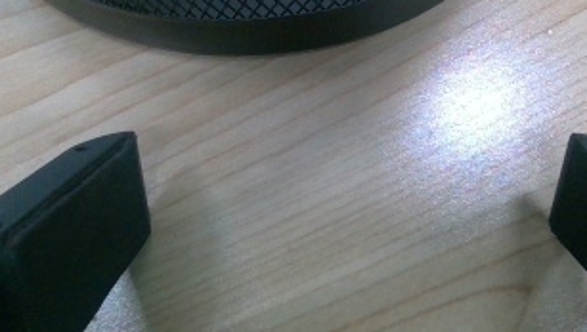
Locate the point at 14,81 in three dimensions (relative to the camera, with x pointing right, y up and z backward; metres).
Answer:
(-0.077, 0.024, -0.120)

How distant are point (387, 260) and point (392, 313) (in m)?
0.01

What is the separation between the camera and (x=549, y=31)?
11.4 cm

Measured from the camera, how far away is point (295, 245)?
0.10m

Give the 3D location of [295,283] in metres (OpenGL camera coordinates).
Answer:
(0.001, -0.027, -0.097)

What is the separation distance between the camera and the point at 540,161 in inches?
4.05

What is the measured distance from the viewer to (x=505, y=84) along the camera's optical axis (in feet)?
0.36

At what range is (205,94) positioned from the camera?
11.5 centimetres

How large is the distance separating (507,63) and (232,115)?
0.08 meters

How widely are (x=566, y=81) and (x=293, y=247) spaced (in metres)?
0.09

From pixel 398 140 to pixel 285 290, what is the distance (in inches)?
1.85

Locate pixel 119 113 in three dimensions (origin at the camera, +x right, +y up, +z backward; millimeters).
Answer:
(-46, 14, -114)

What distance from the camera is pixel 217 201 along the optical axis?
0.10 meters

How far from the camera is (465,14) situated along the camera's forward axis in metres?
0.12

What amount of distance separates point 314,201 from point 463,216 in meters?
0.04

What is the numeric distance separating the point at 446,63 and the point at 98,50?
0.10 m

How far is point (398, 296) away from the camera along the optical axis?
0.309ft

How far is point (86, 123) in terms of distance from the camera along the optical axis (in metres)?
0.11
